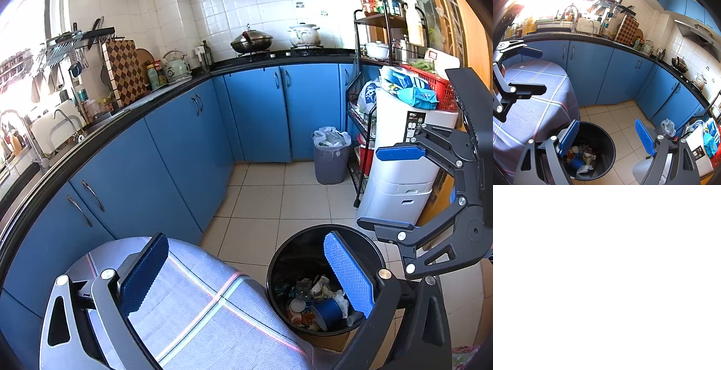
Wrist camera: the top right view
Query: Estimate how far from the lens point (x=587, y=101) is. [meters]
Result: 0.985 m
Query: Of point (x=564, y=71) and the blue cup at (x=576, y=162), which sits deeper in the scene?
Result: point (x=564, y=71)
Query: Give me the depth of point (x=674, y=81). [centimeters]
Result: 81.4 cm
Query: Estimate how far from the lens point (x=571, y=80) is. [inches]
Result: 27.8 in
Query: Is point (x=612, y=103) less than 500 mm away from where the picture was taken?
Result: no
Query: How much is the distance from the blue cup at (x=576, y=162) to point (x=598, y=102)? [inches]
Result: 32.2 in
